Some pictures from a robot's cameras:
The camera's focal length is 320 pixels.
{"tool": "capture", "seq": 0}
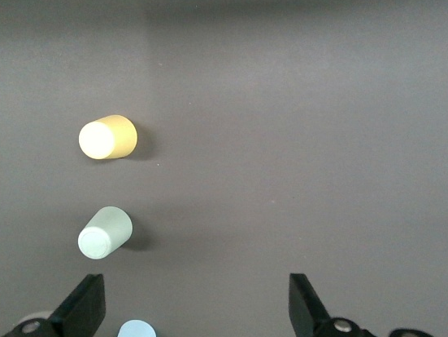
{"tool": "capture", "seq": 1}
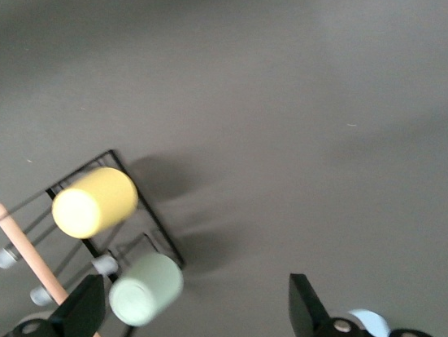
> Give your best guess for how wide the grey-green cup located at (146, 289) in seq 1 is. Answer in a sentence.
For the grey-green cup located at (146, 289) in seq 1, the width is 6.6 centimeters.
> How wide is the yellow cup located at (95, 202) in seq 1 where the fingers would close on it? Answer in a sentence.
A grasp on the yellow cup located at (95, 202) in seq 1 requires a jaw opening of about 6.5 centimeters.
